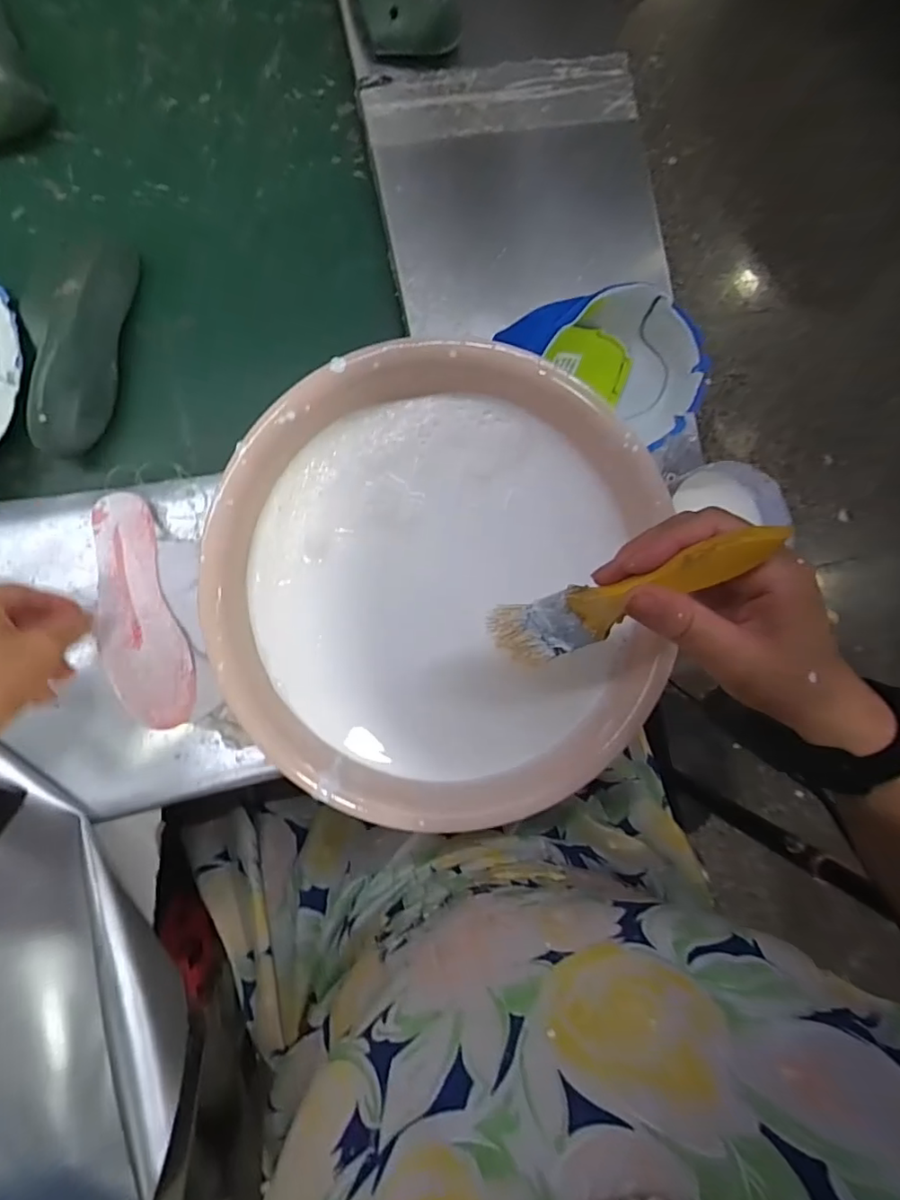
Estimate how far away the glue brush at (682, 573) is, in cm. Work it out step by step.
Edge pixels: (492, 637), (790, 537)
Real span across the view ~ 15.6 cm
Span in the image = sqrt((790 - 492)**2 + (637 - 537)**2) = 314 px
Focal length ~ 570 px
Depth = focal length * real span / span in the image = 570 * 15.6 / 314 = 28.3 cm
